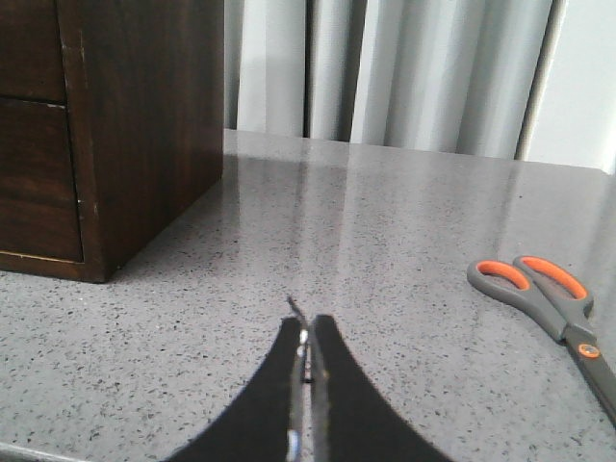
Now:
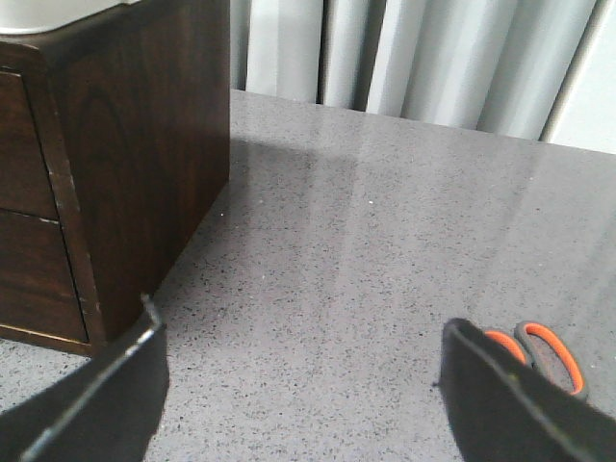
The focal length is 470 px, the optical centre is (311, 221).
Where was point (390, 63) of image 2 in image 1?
[368, 93]
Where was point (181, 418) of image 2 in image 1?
[177, 321]
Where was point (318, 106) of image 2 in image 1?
[304, 138]
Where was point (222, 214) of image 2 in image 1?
[216, 197]
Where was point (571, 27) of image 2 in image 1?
[526, 49]
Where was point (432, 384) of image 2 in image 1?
[435, 301]
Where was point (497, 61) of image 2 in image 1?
[465, 89]
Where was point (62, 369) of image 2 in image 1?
[52, 289]
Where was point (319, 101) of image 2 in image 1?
[305, 136]
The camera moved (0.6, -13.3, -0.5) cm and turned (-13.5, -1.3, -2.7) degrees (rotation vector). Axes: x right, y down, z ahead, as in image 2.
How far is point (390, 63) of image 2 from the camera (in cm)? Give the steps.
Same point in image 1: (368, 93)
Lens distortion: small
Without the rotation = (368, 93) rotated by (13.5, 1.3, 2.7) degrees = (395, -34)
Shift in y = -34 - 63 = -97 px
Pixels from centre = -34 - 221 = -255 px
Depth = (focal length · move down - pixels from centre · move ahead) / shift = (470 · (-13.3) - (-255) · (-0.5)) / (-97) = (-6251 - 127.5) / (-97) = -6378.5 / (-97) = 65.8 cm
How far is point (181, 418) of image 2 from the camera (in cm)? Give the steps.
Same point in image 1: (177, 321)
Lens distortion: small
Without the rotation = (177, 321) rotated by (13.5, 1.3, 2.7) degrees = (189, 203)
Shift in y = 203 - 418 = -215 px
Pixels from centre = 203 - 221 = -18 px
Depth = (focal length · move down - pixels from centre · move ahead) / shift = (470 · (-13.3) - (-18) · (-0.5)) / (-215) = (-6251 - 9) / (-215) = -6260 / (-215) = 29.1 cm
